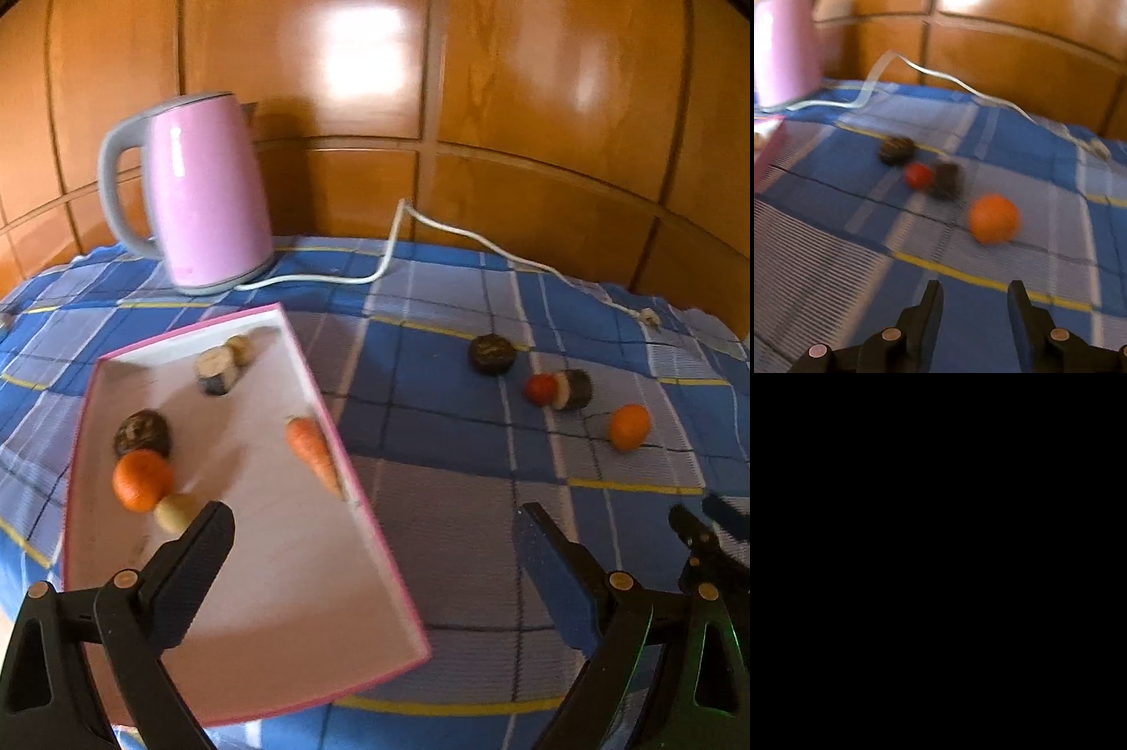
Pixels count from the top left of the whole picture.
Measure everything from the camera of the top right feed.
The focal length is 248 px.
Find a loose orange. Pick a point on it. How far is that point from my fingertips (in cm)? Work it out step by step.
Where the fingertips would meet: pixel (977, 289), depth ≈ 12.9 cm
Loose orange: pixel (994, 218), depth ≈ 18.6 cm
Forward = object depth - fingertip depth = 18.6 - 12.9 = 5.7 cm
Right of the fingertips ≈ 1.3 cm
Down from the fingertips ≈ -3.8 cm
Distance = sqrt(forward^2 + right^2 + down^2) = sqrt(5.7^2 + 1.3^2 + (-3.8)^2) = 7.0 cm
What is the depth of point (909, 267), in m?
0.175
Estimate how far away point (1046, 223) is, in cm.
23.6
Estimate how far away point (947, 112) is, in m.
0.365
